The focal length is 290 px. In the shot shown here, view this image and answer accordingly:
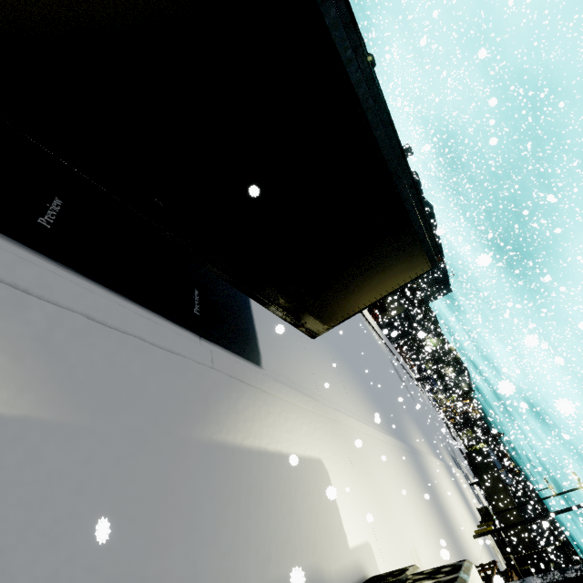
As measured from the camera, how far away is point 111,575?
2.21 metres

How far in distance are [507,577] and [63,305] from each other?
17103 millimetres

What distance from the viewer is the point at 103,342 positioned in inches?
124

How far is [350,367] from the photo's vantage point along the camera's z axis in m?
14.3

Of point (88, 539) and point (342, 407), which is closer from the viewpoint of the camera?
point (88, 539)

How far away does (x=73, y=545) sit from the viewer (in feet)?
6.94

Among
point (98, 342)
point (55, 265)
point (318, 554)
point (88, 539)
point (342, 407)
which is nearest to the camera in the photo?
point (88, 539)

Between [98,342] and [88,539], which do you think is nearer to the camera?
[88,539]

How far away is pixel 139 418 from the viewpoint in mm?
3062

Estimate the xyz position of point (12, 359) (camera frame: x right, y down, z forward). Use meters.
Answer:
(-2.28, 0.55, 2.38)

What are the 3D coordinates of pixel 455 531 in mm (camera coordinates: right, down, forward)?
(8055, 11824, 14359)

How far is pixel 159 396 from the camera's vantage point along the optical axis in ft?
11.2

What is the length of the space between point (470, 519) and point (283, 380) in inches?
970

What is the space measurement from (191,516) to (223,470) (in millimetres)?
703

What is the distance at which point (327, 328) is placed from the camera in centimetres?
587

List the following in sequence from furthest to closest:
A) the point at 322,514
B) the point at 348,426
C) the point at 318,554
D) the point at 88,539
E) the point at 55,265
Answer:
the point at 348,426 > the point at 322,514 > the point at 318,554 > the point at 55,265 > the point at 88,539

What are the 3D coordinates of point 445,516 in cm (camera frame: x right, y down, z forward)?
(763, 1109, 1440)

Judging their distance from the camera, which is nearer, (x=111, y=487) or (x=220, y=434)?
(x=111, y=487)

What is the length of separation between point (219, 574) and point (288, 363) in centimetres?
513

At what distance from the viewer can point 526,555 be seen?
27.5m

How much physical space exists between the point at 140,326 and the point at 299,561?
12.6ft

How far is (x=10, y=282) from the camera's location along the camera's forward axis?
8.68 feet

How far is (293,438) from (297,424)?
0.45 m
